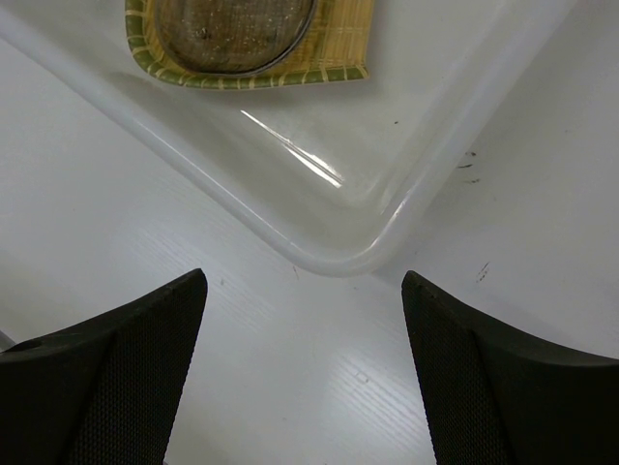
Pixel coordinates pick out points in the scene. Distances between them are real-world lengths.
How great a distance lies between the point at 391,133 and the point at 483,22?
0.111 meters

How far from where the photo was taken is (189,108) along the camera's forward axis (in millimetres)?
350

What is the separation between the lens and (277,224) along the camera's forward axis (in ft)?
0.697

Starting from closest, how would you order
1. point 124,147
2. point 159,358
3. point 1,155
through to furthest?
1. point 159,358
2. point 124,147
3. point 1,155

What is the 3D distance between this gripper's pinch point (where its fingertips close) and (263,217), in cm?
7.4

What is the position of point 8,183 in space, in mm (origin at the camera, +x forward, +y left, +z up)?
(396, 327, 49)

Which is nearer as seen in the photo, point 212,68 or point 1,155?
point 212,68

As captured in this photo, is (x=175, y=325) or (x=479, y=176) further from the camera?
(x=479, y=176)

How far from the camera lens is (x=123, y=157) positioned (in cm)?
36.8

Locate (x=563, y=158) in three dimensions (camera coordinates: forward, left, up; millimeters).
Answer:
(296, -193, 56)

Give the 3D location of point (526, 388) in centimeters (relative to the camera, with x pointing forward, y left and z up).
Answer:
(5.9, -3.3, -2.5)

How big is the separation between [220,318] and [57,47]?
0.244 meters

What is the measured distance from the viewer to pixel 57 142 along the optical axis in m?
0.381

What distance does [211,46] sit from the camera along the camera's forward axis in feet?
1.032

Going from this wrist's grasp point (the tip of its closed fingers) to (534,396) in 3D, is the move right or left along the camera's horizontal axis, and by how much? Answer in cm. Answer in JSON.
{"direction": "right", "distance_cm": 3.9}

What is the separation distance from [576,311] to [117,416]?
13.11 inches

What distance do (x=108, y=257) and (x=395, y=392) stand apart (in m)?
0.304

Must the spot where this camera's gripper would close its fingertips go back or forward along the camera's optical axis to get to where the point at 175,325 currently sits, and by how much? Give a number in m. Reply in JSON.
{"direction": "back", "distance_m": 0.032}

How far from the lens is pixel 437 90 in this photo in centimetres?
30.9

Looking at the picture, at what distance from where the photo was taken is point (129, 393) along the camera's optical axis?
0.292 feet

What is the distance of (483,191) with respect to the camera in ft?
1.013

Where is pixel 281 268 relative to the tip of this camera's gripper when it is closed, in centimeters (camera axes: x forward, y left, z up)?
(19.6, 2.7, -1.6)

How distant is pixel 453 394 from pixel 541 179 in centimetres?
26.5

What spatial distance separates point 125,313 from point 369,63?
288mm

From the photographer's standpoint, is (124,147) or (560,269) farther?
(124,147)

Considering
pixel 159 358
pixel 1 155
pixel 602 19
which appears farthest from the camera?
pixel 1 155

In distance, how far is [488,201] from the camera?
1.011ft
